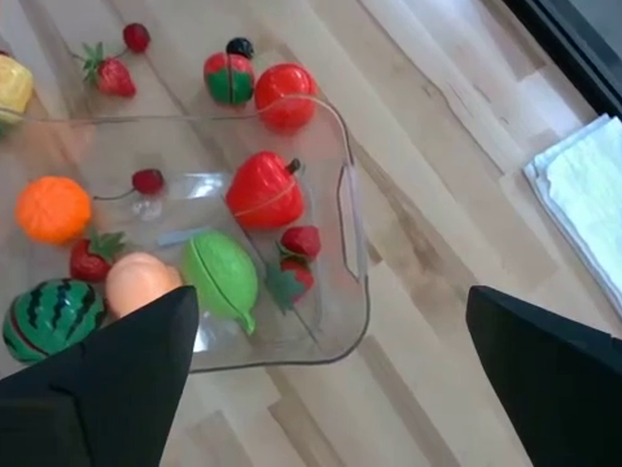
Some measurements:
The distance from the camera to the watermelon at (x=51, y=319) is 10 inches.
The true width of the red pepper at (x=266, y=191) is 2 inches.
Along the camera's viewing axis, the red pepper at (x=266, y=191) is 12 inches out.
